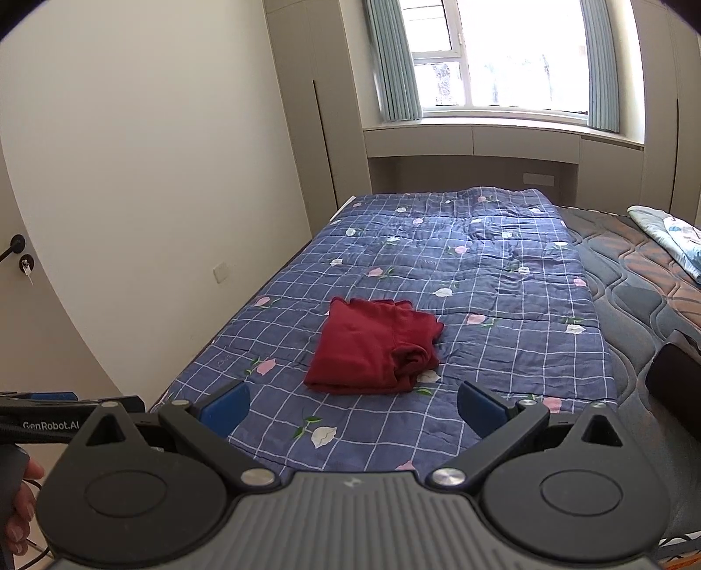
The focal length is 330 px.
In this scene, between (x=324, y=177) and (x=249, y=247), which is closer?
(x=249, y=247)

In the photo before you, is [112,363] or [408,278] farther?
[112,363]

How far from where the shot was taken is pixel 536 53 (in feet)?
5.259

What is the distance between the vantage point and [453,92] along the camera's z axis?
2.088m

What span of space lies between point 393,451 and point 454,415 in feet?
0.415

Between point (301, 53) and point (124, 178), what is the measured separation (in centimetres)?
142.1

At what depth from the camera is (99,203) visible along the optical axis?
0.979 m

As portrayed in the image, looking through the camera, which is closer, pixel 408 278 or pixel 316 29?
pixel 408 278

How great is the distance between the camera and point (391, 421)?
54.3 cm

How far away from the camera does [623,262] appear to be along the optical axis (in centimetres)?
85.7

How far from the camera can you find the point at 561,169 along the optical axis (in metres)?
1.861

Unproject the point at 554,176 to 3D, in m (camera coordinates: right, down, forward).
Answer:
(1.485, -0.967, 1.965)

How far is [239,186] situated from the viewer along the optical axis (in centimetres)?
176.1

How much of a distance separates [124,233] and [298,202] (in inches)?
54.97

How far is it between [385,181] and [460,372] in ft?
6.428

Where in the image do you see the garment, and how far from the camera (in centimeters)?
[373,350], 64.4 centimeters

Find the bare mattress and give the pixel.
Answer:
[630,307]

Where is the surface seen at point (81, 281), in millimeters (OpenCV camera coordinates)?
(-1102, -95, 959)

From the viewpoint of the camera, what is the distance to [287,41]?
1.626 m
